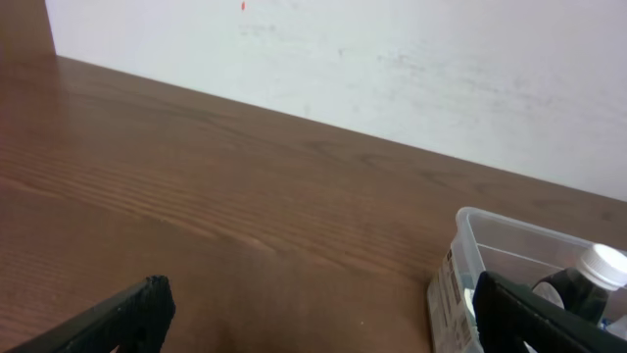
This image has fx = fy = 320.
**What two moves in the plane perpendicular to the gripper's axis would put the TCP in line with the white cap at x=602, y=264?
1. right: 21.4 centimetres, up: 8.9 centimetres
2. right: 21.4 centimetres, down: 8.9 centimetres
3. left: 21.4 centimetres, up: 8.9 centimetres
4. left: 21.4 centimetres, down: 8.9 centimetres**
2

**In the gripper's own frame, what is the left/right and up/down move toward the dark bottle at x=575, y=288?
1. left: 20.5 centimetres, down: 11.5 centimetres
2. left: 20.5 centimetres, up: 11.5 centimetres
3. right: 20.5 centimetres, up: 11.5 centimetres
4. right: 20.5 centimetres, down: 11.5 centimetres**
4

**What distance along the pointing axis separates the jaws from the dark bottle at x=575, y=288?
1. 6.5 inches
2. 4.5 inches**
2

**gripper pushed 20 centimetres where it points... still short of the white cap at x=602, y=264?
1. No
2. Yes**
1

